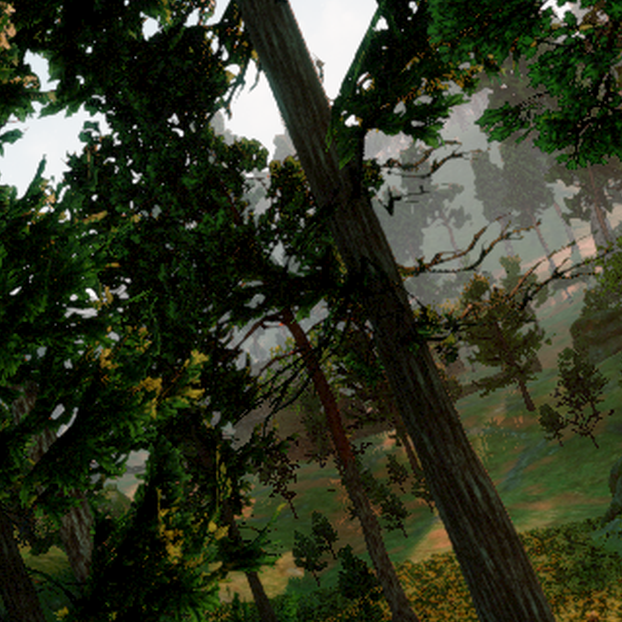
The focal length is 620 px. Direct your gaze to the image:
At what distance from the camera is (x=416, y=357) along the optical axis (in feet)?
59.0

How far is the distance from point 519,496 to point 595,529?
1340cm

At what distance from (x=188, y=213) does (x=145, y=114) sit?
14.5 ft

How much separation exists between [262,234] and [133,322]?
10091 mm

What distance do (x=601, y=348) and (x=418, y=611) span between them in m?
48.0

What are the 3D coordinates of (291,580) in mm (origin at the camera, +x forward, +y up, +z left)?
(41185, -18112, 1523)

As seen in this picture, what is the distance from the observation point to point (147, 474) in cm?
759

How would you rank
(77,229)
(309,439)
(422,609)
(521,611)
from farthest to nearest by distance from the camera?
1. (309,439)
2. (422,609)
3. (521,611)
4. (77,229)

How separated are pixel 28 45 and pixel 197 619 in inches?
772

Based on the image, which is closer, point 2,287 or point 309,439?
point 2,287

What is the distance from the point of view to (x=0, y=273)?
4711 millimetres

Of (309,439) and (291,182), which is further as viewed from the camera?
(309,439)

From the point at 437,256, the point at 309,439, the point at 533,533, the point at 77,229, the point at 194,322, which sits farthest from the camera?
the point at 309,439

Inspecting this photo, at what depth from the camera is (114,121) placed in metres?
22.1

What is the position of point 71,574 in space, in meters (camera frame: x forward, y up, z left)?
(23.53, -10.81, 9.83)

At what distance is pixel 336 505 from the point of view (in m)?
56.7

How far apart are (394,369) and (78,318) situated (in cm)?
1332

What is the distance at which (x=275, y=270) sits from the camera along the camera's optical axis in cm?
2318

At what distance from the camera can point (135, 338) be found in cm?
599

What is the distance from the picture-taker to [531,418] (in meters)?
62.8

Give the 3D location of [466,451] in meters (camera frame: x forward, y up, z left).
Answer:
(17.95, -3.90, -4.06)

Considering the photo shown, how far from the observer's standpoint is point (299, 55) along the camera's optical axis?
1793 cm

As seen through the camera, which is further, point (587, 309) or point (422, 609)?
point (587, 309)
